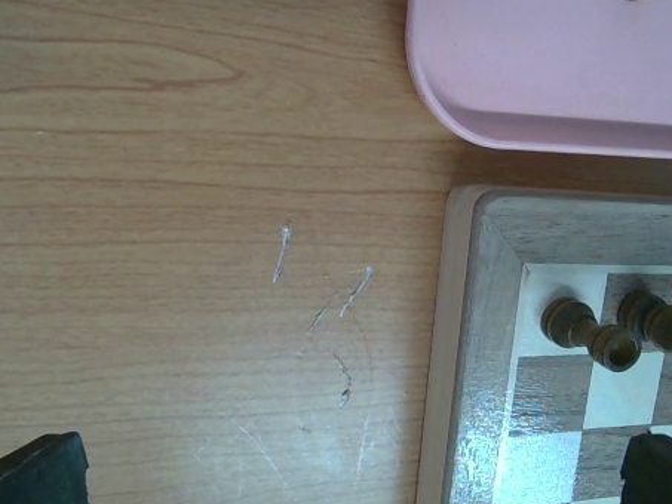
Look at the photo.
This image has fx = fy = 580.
How much extra depth does the surface at (644, 360) have over the surface at (249, 60) (metres)?
Answer: 0.028 metres
Which of these is closer to the viewer: the surface at (396, 266) or the surface at (27, 123)?
Answer: the surface at (27, 123)
Tell me how far into the scene the surface at (349, 249) sits, measured from the camera. Measure in metres.
Answer: 0.201 metres
depth of the surface at (392, 11)
Measure in metres.
Answer: 0.188 metres
What's the as-the-crow-flies distance from the surface at (27, 123) to the surface at (349, 249) (metres)?
Answer: 0.106 metres
Based on this photo, what's the distance between the surface at (644, 360) and the surface at (392, 11) (metres)?
Answer: 0.154 metres
From the viewpoint of this shot, is the surface at (11, 380) under 0.1 metres away?
Answer: no
